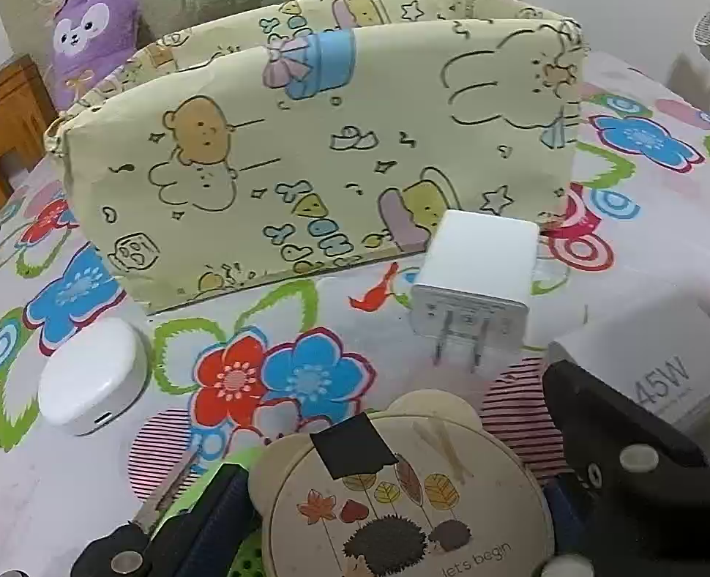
Which one is more distant from the lens: the point at x=454, y=552 or the point at x=603, y=529?
=> the point at x=454, y=552
Where along the depth axis is the point at x=568, y=250, counting from the camera?
=> about 7.1 inches
Tell me the distance from the camera to the point at x=199, y=162.
=> about 5.6 inches
How far apart are the point at x=466, y=361 and the point at x=199, y=162 in real space, point to point?
=> about 4.5 inches
